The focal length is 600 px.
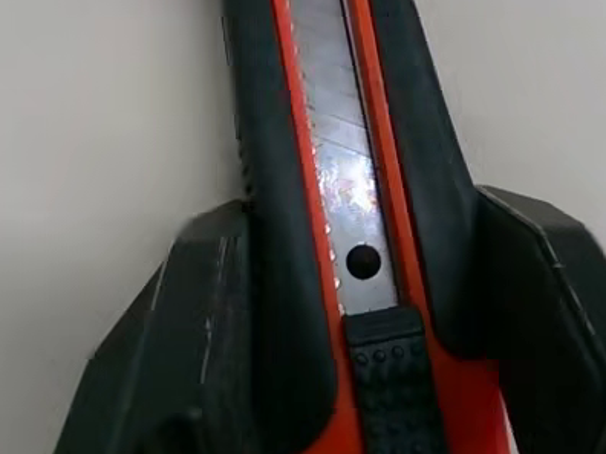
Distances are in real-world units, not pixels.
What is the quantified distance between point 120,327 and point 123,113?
4.4 cm

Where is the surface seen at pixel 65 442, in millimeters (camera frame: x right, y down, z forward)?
(-22, 20, 58)

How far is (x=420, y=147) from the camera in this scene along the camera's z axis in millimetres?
84

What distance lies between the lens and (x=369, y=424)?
0.078 meters

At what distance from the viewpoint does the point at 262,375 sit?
0.079 metres

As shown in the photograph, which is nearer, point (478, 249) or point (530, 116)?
point (478, 249)

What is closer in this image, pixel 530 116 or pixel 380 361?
pixel 380 361

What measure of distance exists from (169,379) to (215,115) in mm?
51

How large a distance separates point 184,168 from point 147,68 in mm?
18

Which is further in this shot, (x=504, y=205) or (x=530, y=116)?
(x=530, y=116)

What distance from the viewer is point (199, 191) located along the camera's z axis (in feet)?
0.316

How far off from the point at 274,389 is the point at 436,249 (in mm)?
28

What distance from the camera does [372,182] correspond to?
0.287 feet

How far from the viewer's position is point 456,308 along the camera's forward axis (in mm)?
80

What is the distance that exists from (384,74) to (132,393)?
0.056 meters

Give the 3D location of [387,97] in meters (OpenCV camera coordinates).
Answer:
(0.013, -0.019, 0.087)

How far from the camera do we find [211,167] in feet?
0.319

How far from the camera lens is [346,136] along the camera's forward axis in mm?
88

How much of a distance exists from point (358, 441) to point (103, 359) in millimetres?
34

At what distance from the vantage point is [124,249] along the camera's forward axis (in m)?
0.095

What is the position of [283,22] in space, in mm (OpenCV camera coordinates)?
(-3, -31, 91)
